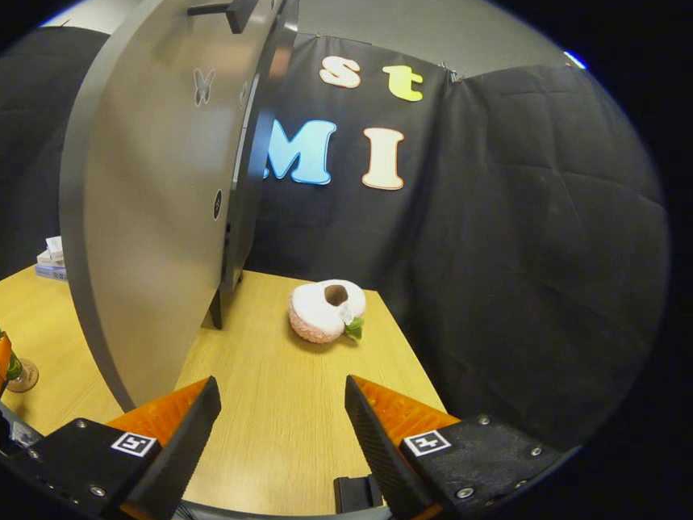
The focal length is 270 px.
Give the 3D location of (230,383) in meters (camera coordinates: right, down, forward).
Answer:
(-0.177, 0.232, 0.344)

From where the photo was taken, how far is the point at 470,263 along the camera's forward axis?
2.723 ft

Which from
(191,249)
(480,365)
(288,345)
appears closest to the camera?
(191,249)

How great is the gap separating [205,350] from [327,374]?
0.767ft

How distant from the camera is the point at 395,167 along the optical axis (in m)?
0.971

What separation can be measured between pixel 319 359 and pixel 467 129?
3.580 feet

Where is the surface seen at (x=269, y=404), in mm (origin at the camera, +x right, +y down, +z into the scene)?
(-106, 258, 334)

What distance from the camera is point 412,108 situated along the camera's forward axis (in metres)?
0.964

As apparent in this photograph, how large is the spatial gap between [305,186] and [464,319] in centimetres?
76.0

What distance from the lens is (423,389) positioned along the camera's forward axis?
46.9cm

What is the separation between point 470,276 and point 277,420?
762 millimetres

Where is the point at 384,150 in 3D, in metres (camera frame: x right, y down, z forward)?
(0.174, -0.489, 0.948)

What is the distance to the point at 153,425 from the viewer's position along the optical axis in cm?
6.3

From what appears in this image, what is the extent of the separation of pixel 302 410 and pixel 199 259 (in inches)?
11.96

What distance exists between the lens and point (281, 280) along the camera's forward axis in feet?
2.414

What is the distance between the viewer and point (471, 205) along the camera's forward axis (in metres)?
0.855

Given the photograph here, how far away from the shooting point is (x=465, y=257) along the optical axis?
853mm

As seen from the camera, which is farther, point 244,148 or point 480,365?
point 480,365

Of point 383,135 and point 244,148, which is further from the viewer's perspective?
point 383,135

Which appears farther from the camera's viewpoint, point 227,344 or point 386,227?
point 386,227

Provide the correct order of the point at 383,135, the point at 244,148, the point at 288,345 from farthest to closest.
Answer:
the point at 383,135 → the point at 288,345 → the point at 244,148

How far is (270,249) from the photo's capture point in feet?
2.890

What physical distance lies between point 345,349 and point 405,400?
1.455 ft
